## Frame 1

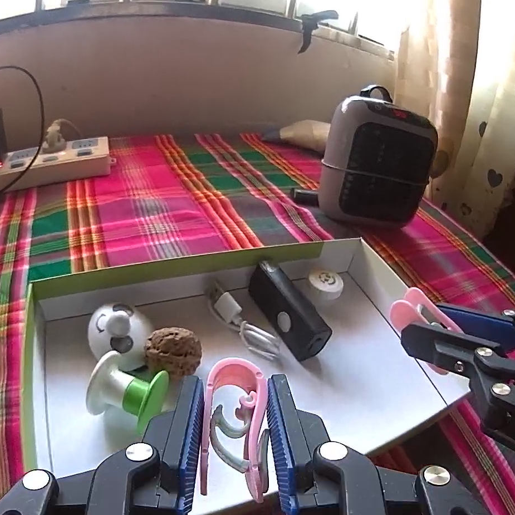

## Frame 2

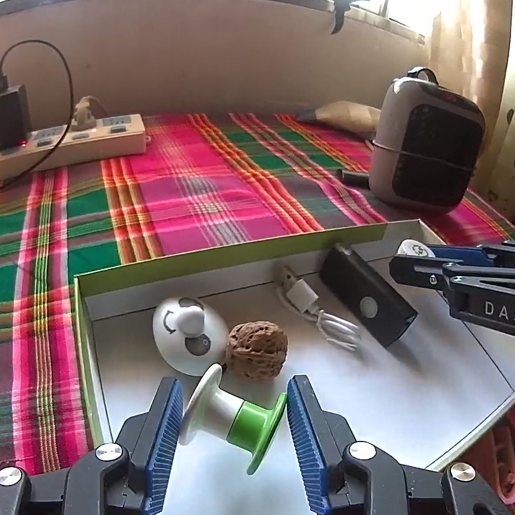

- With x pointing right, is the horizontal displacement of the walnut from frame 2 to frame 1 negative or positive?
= negative
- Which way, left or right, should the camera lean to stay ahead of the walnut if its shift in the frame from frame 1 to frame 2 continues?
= right
